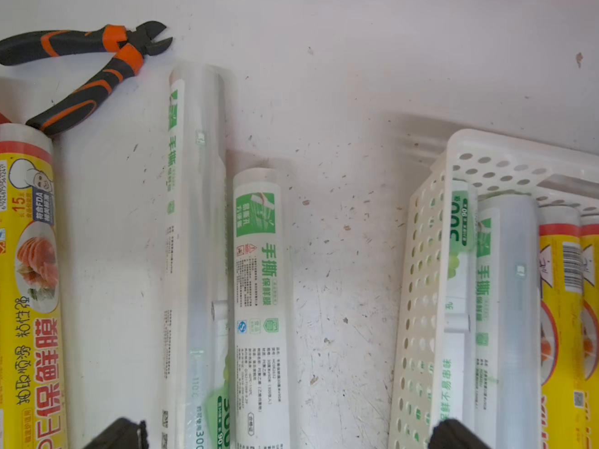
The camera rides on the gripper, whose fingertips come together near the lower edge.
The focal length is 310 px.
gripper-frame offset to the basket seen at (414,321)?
Right 10.0cm, down 5.9cm, forward 13.1cm

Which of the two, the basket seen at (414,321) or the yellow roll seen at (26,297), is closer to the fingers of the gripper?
The basket

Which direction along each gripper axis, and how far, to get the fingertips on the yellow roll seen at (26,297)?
Left 18.9cm, down 3.4cm, forward 12.4cm

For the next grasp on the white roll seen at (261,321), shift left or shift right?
Left

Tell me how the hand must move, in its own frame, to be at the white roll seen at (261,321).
Left 1.9cm, down 4.6cm, forward 11.4cm

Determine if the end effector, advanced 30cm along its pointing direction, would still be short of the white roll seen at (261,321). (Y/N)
N

